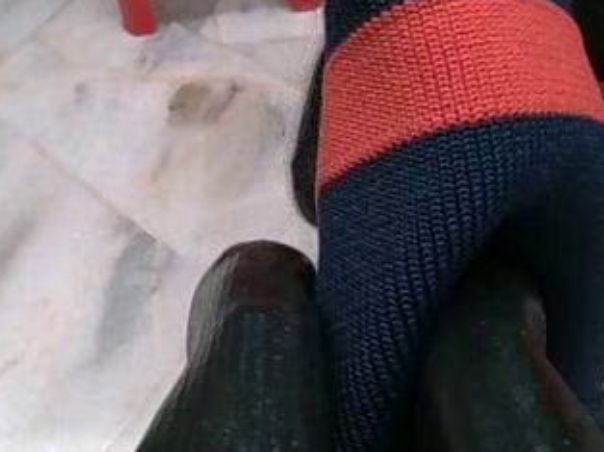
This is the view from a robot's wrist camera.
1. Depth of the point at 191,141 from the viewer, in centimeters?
113.7cm
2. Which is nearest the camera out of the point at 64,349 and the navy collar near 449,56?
the navy collar near 449,56
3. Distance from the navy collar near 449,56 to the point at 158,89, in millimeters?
1166mm
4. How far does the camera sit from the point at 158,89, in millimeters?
1198mm
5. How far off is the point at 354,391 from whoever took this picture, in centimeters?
6.9cm
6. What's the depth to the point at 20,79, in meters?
1.249m
